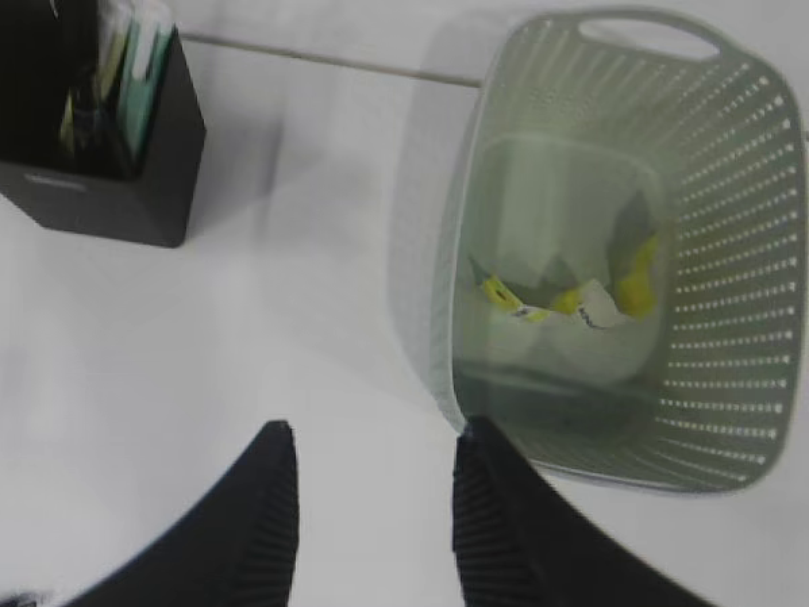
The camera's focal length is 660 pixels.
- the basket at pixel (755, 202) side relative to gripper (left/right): right
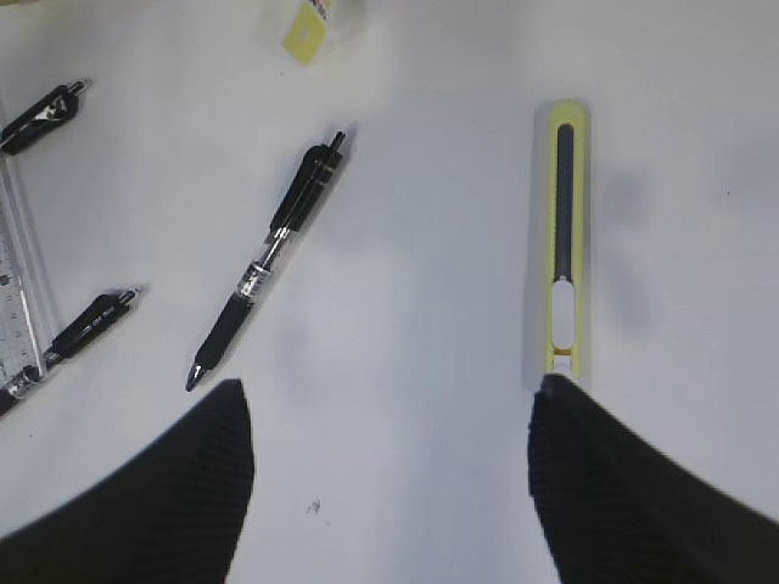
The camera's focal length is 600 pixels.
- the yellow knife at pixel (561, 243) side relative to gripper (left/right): right
